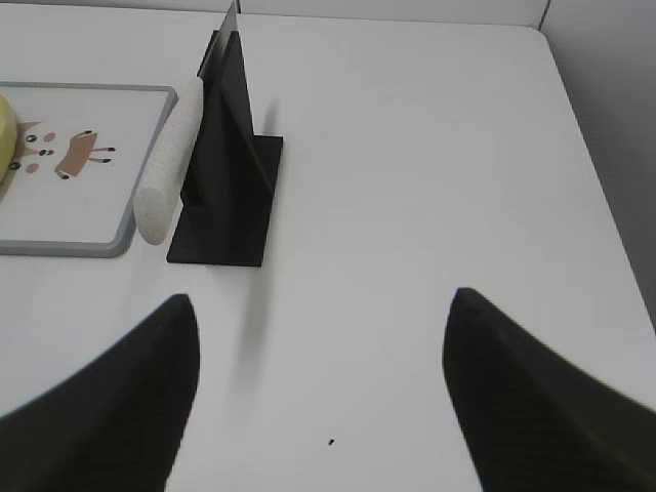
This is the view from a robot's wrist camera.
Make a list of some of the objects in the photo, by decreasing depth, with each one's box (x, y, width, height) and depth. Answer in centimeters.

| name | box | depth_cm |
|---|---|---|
| yellow round object | [0, 94, 17, 86] | 48.2 |
| white tray | [0, 82, 176, 175] | 46.3 |
| black metal bookend | [167, 31, 116, 235] | 41.0 |
| white cylindrical roll | [133, 78, 70, 167] | 27.7 |

